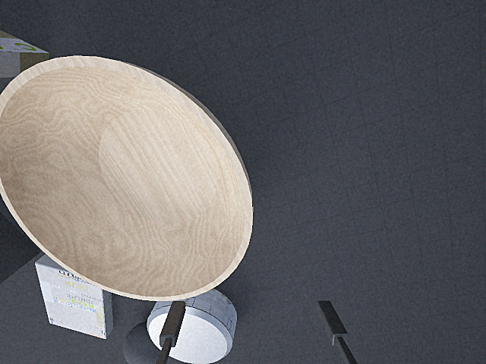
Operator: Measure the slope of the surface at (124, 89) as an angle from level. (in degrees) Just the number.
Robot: 53
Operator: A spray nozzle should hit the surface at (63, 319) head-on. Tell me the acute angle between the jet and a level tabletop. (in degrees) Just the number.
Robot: 90
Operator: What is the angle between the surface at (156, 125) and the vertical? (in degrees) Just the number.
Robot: 90
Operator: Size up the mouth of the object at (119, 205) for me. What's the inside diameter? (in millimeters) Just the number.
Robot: 151
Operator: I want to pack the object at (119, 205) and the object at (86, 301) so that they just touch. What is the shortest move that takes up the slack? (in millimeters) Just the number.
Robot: 70
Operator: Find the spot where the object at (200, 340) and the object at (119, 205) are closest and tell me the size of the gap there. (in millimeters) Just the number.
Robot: 44
